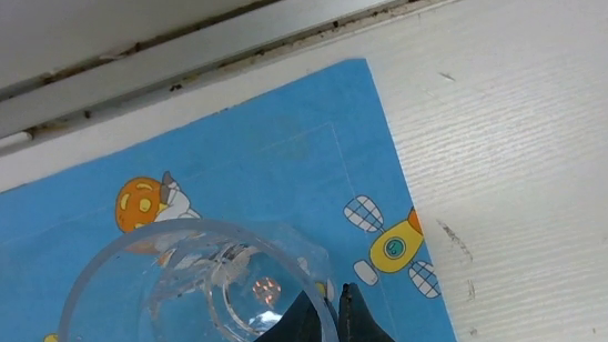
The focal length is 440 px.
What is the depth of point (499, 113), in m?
0.228
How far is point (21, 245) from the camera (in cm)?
25.8
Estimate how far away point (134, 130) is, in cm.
25.1
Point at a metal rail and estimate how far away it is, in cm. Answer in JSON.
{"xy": [213, 42], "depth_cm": 24.8}
